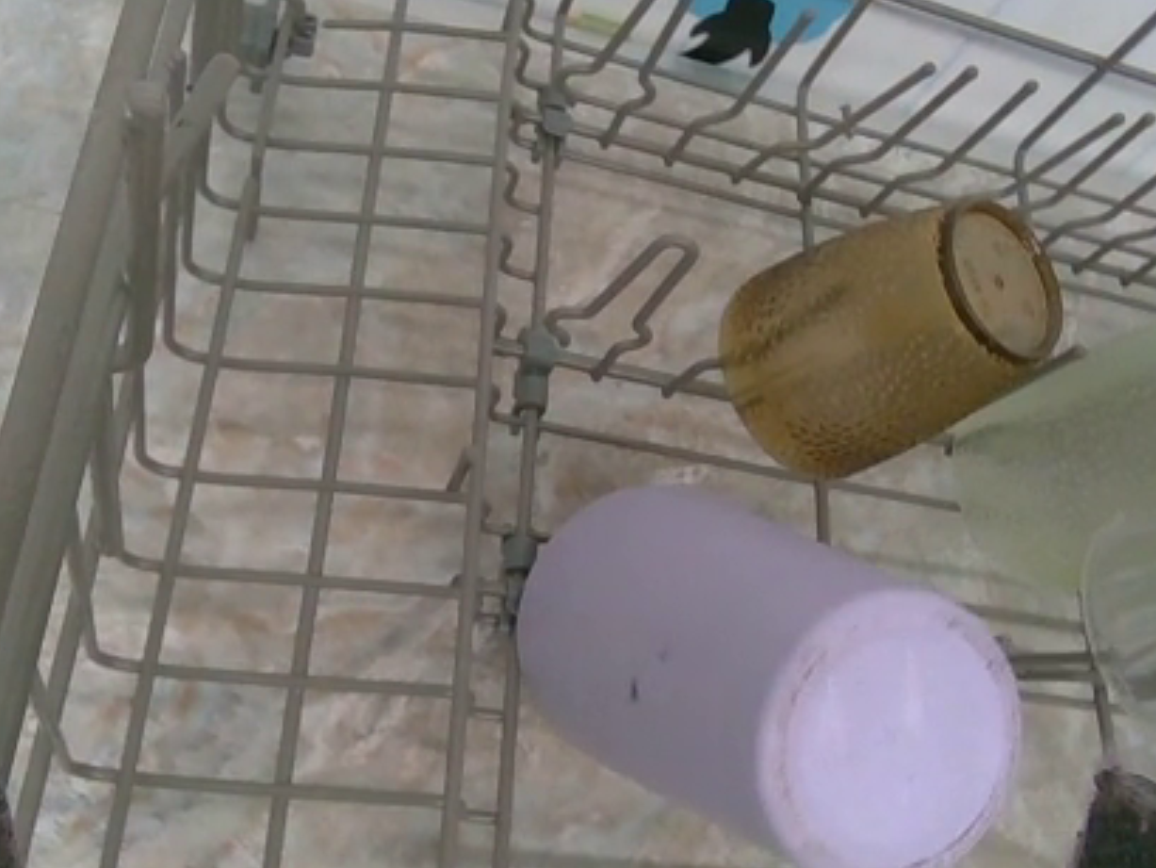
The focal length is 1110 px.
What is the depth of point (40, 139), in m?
0.396
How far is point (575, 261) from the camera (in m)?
0.445
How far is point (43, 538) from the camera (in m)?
0.176
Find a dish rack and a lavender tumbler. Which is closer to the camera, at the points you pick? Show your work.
Dish rack: at (408, 230), depth ~ 42.5 cm
Lavender tumbler: at (773, 682), depth ~ 21.6 cm
Depths: 21.6 < 42.5
Answer: lavender tumbler
